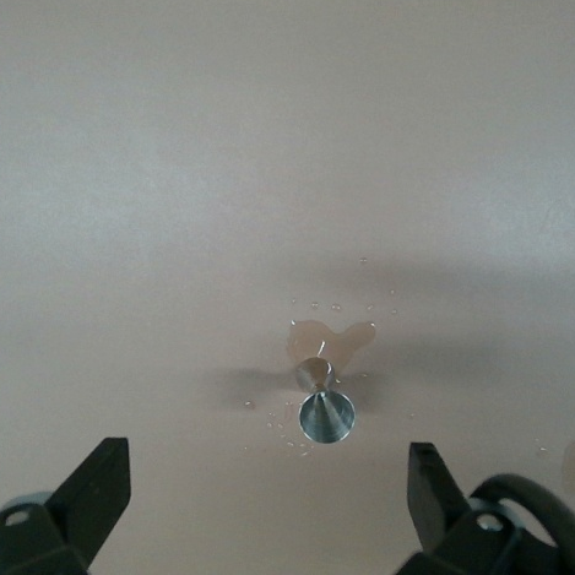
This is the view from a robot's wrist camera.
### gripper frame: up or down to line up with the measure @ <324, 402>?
Down

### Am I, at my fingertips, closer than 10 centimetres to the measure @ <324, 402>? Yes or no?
No

